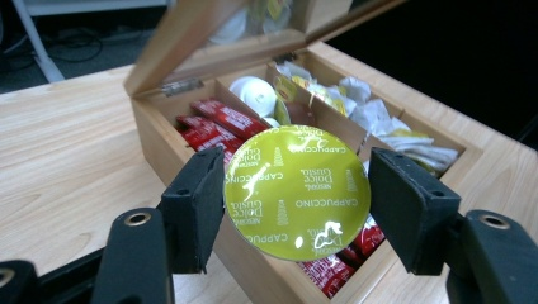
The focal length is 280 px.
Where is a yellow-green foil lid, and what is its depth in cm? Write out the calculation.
Position in the image: (297, 186)
Endpoints: (225, 193), (369, 193)
Size in pixels = 369 - 225 = 144 px
Actual size ≈ 4.7 cm
Depth = focal length * actual size / size in pixels = 280 * 4.7 / 144 = 9.1 cm
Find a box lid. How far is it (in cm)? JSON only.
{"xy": [202, 34], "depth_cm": 16.1}
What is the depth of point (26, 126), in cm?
29.0
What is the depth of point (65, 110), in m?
0.32
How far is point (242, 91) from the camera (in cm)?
26.5
